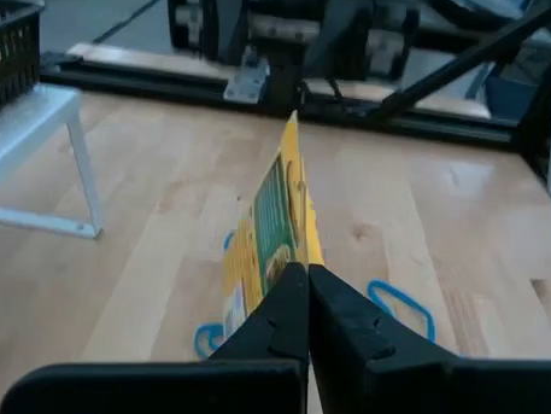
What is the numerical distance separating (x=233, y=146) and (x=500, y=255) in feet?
1.068

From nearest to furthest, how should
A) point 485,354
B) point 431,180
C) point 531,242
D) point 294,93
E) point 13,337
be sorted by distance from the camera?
1. point 13,337
2. point 485,354
3. point 531,242
4. point 431,180
5. point 294,93

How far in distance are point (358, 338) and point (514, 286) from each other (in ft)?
1.229

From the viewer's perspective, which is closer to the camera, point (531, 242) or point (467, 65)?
point (531, 242)

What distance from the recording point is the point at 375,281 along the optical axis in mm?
352

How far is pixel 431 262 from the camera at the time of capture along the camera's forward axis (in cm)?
38.0

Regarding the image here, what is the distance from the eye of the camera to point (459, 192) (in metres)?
0.477

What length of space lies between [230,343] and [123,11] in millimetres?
3999

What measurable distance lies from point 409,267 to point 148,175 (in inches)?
11.39

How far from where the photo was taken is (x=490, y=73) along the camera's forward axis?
1668 mm

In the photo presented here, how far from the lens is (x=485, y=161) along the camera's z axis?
21.39 inches

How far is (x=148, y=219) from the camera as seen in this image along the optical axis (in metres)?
0.381

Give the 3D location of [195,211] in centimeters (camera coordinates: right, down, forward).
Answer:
(-8.1, 0.5, 39.7)

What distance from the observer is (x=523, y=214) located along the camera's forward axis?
0.460m

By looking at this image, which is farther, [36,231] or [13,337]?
[36,231]

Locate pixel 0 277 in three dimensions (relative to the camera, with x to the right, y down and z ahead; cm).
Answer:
(-22.4, 5.7, 31.1)

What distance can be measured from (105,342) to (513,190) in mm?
491

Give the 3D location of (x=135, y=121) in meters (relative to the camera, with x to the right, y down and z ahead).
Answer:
(-0.186, -0.114, 0.516)

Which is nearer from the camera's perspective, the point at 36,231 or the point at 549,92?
the point at 36,231

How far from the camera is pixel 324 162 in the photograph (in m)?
0.494

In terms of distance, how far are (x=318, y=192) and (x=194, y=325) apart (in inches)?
8.36

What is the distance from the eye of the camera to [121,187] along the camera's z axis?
1.351 ft

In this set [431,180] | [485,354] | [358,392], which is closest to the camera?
[358,392]
